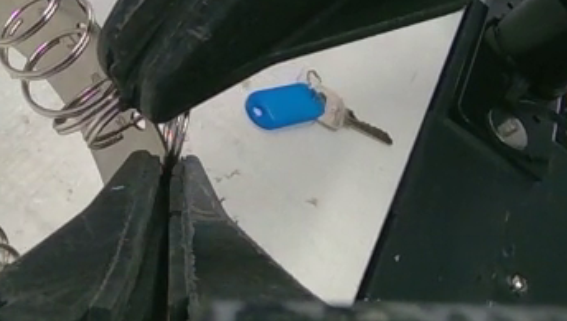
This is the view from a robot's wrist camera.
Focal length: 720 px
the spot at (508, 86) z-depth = 49 centimeters
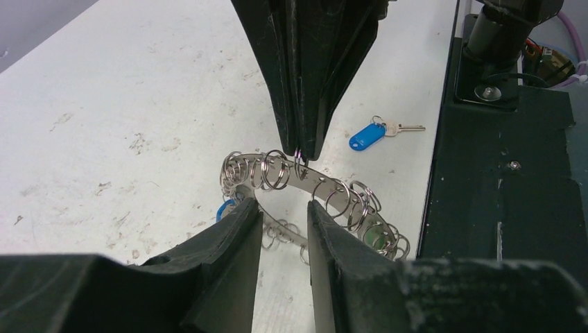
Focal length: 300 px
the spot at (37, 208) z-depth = 34 centimeters
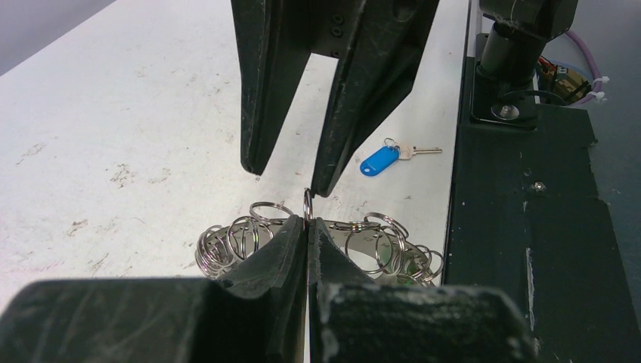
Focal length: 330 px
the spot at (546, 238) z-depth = 28 centimeters
